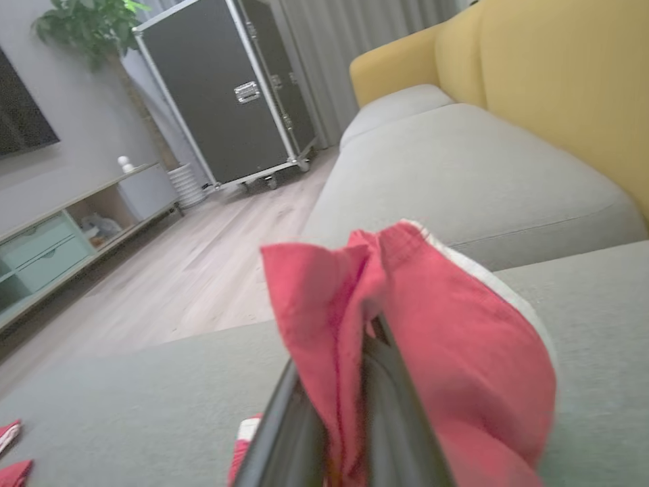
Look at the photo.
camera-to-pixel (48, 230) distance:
1.9 m
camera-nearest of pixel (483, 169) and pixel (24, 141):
pixel (483, 169)
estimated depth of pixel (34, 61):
2.5 m
